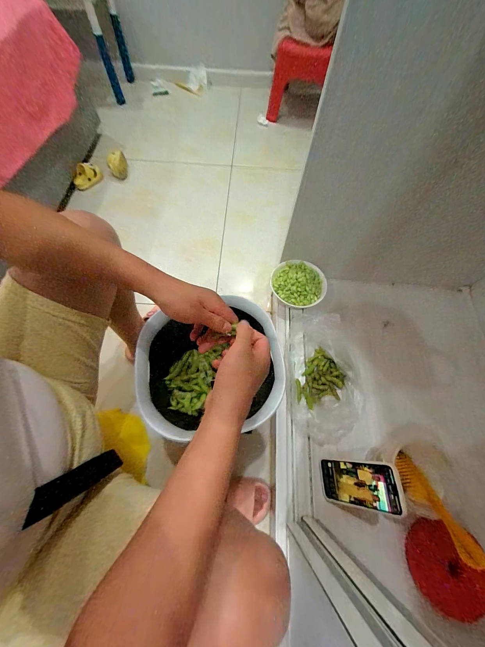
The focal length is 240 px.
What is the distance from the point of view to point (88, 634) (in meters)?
0.166

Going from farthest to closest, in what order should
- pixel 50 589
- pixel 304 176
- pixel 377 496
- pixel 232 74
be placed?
pixel 232 74 > pixel 304 176 > pixel 377 496 > pixel 50 589

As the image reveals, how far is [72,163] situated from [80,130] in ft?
0.427

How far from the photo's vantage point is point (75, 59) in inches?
35.78

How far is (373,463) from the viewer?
1.457ft

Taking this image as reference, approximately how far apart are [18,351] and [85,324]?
9.3cm

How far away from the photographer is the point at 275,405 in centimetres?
42.4

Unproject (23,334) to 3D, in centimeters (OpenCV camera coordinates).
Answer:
(-32.6, 1.6, 35.8)

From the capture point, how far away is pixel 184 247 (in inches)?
41.55

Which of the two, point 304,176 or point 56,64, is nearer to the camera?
point 304,176

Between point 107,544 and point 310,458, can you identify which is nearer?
point 107,544

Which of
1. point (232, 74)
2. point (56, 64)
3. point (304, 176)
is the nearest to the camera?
point (304, 176)

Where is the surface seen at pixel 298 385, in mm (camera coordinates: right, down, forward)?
(142, 158, 609)

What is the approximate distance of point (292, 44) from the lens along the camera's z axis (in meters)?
1.158

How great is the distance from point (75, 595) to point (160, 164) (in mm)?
1388

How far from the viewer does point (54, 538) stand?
280mm

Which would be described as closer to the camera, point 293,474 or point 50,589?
point 50,589

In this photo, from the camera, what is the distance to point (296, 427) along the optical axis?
1.864ft

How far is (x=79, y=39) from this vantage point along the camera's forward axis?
1138 millimetres

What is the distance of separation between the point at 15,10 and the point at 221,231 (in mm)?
840

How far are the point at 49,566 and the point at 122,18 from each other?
2.337 m

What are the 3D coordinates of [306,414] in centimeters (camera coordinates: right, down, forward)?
(15.0, 21.4, 56.4)

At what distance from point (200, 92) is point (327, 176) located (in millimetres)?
1376
